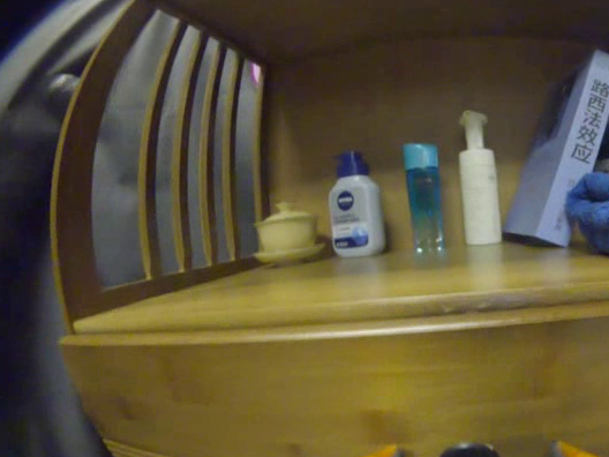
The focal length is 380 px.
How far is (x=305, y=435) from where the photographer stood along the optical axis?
0.495 ft

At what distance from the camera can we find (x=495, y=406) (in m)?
0.12

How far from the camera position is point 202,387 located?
0.563ft

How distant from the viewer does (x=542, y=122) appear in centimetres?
40.5

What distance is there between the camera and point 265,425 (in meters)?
0.16

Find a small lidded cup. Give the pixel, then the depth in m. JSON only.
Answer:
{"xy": [286, 229], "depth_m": 0.455}

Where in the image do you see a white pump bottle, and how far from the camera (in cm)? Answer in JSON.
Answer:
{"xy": [480, 181], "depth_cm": 40.2}

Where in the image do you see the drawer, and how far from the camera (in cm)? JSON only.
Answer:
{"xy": [470, 398], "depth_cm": 12.3}

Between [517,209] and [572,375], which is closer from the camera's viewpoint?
[572,375]

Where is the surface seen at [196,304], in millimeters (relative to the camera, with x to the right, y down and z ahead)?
(-74, 50, 241)

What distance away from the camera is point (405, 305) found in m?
0.15

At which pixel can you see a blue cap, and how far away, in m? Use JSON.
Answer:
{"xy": [352, 165], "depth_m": 0.442}

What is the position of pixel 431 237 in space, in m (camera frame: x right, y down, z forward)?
(0.147, 0.010, 0.422)

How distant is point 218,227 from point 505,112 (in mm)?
410

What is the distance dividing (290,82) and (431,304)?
54.8 centimetres

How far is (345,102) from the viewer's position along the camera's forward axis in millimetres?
545

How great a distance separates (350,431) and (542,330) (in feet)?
0.32

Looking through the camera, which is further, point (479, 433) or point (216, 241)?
point (216, 241)

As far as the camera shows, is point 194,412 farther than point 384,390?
Yes

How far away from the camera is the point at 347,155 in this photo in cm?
44.6

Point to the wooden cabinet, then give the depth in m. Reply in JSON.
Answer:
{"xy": [216, 398], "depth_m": 0.169}

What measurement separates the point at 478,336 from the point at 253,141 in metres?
0.51

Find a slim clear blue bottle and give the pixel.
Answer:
[423, 199]
